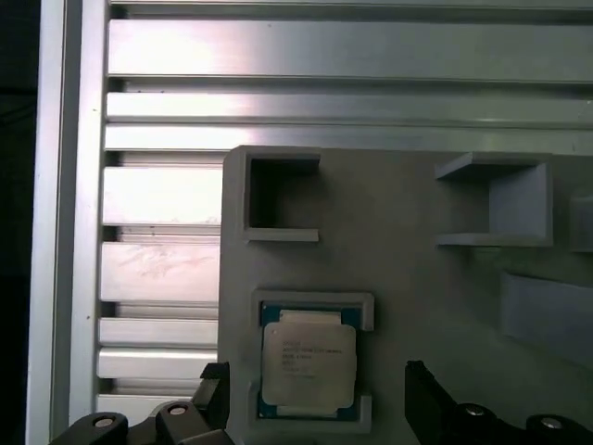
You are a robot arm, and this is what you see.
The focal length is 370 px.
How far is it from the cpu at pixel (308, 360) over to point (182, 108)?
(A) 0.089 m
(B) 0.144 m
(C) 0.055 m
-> (B)
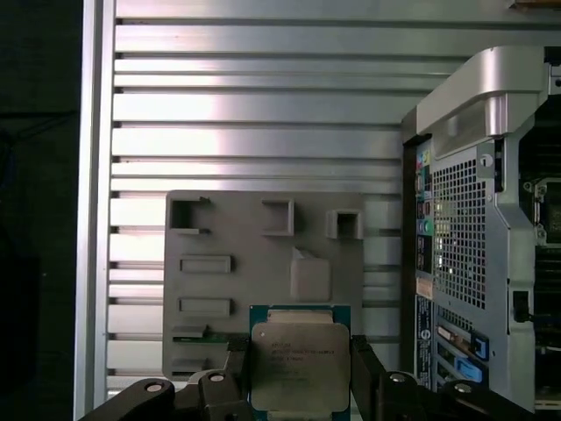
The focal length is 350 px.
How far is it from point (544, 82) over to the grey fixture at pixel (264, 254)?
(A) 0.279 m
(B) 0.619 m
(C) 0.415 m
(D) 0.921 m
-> (A)
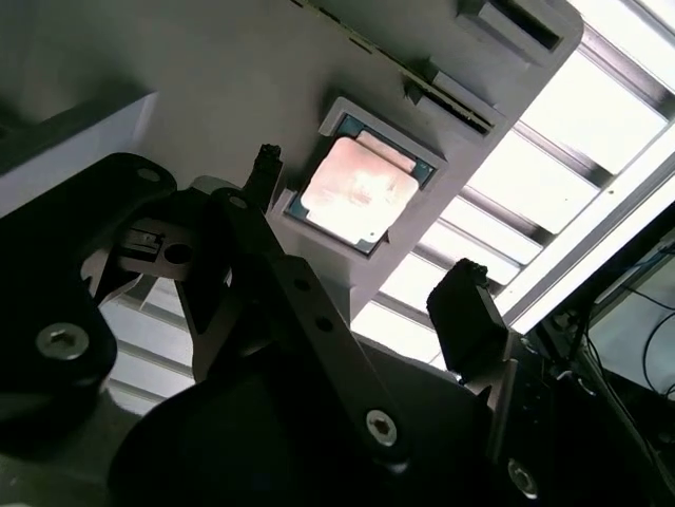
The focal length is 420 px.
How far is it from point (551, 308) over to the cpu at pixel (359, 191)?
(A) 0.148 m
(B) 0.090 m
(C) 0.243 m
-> (A)
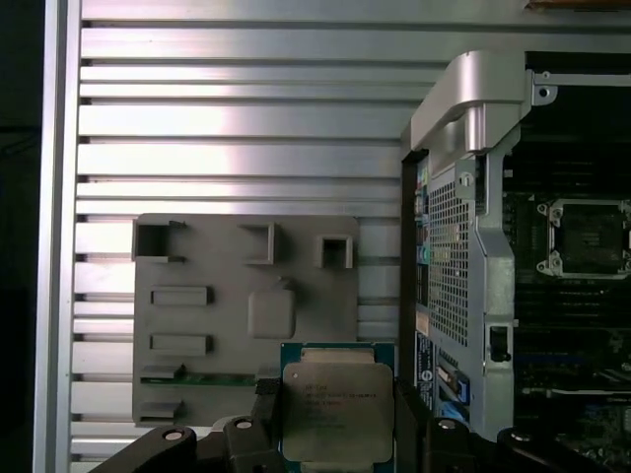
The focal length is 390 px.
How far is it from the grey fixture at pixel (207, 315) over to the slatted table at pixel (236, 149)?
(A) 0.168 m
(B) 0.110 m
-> (A)
